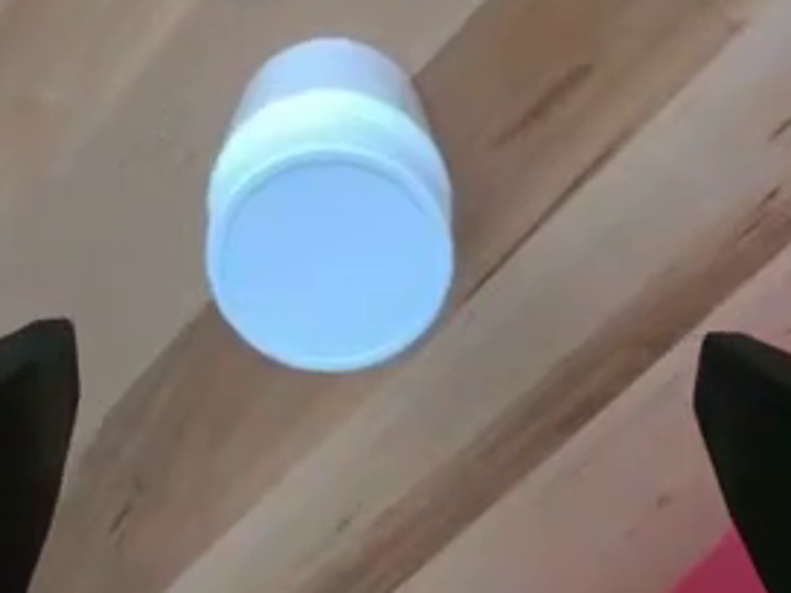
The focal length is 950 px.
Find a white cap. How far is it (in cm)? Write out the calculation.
Pixel: (327, 187)
Edges: (210, 204), (449, 204)
Span in pixels = 449 - 210 = 239 px
Actual span ≈ 3.4 cm
Depth = focal length * actual span / span in pixels = 950 * 3.4 / 239 = 13.5 cm
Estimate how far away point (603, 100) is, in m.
0.20
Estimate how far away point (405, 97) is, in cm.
17.6
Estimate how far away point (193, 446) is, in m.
0.23
